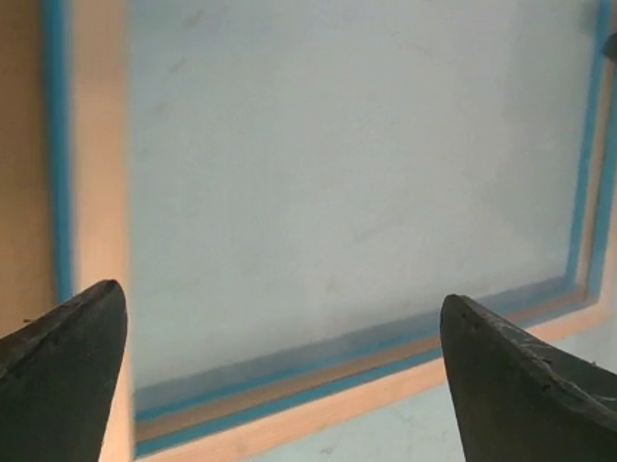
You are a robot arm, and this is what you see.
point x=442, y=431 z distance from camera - 333 mm.
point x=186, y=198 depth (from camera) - 207 mm.
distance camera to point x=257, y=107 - 220 mm.
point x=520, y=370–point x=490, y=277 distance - 244 mm.
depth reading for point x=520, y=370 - 99 mm.
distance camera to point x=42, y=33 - 165 mm.
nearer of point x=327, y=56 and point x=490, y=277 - Point x=327, y=56.
